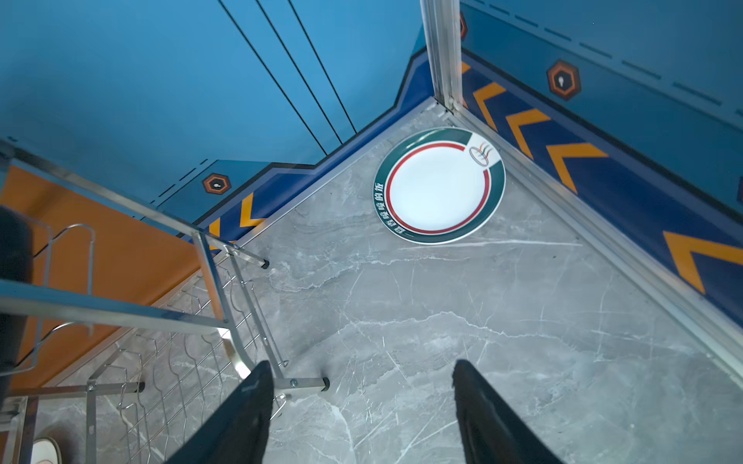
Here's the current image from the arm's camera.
Q: Determine the physical width of the white teal-rimmed plate located at (439, 181).
A) 28.6 cm
B) 19.9 cm
A: B
